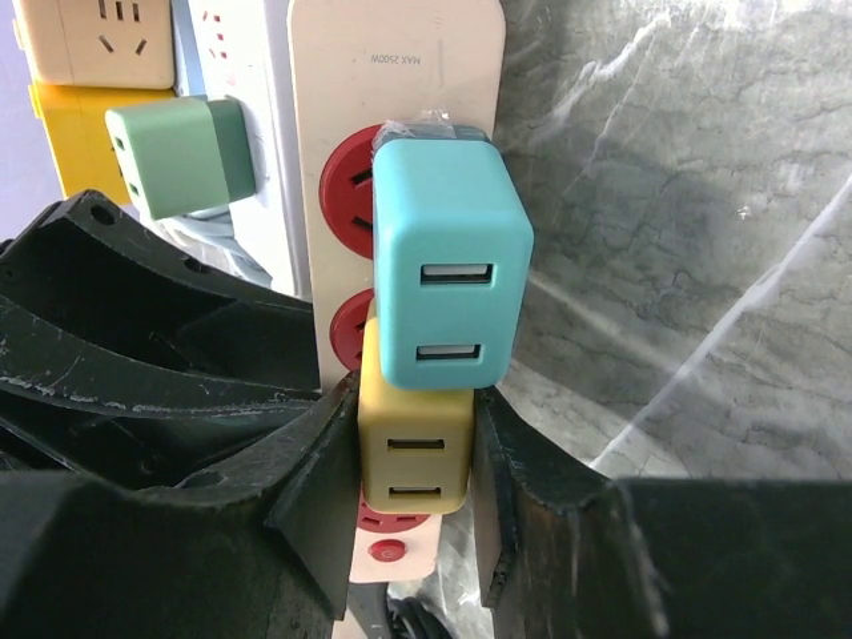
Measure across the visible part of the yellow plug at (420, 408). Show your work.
Actual size ≈ 2.5 cm
Opposite edges: (358, 408), (473, 408)
Size in pixels = 473 − 358 = 115 px
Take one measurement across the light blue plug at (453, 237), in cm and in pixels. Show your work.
Actual size ≈ 4.9 cm
Opposite edges: (452, 139), (455, 388)
Size in pixels = √((455 − 452)² + (388 − 139)²) = 249 px
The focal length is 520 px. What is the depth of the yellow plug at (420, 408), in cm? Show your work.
Distance from the camera = focal length × actual size / size in pixels = 520 × 2.5 / 115 = 11.3 cm
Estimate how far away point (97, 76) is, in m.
0.238
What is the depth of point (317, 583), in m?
0.092
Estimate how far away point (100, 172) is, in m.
0.264
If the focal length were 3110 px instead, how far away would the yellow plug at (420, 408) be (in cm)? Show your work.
Distance from the camera = focal length × actual size / size in pixels = 3110 × 2.5 / 115 = 67.6 cm
